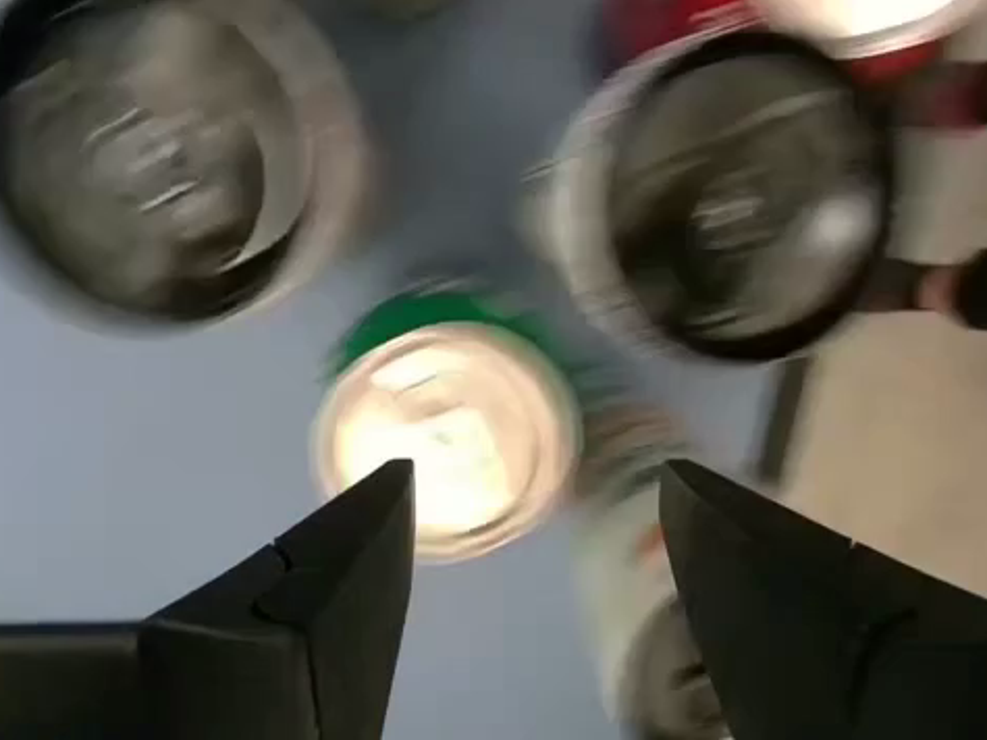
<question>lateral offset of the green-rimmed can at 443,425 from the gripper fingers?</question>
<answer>left by 1.8 cm</answer>
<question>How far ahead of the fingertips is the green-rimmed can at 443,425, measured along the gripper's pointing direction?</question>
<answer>~4.7 cm</answer>
